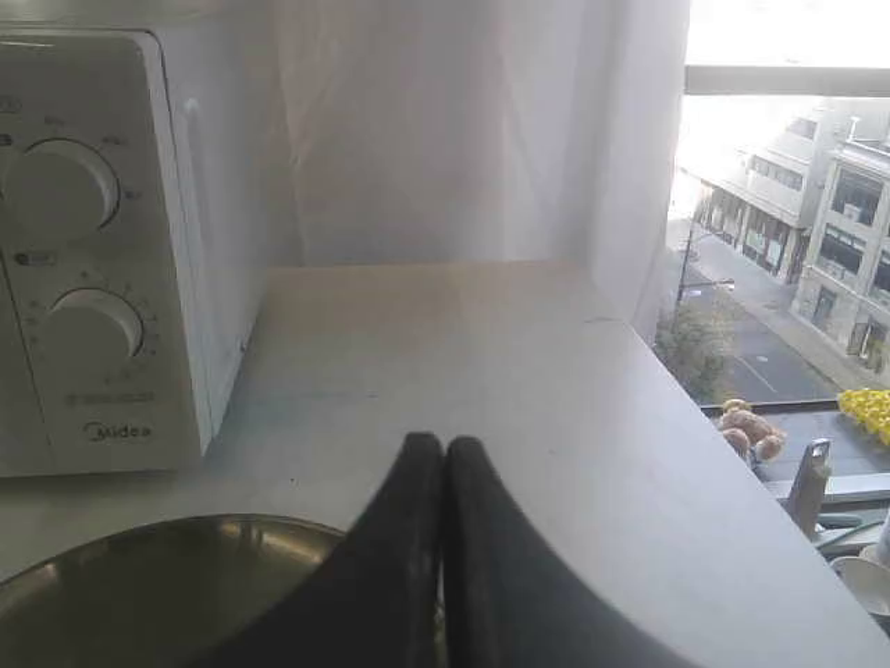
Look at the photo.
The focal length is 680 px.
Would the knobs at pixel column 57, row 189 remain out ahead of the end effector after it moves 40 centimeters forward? No
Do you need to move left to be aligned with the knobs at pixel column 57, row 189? Yes
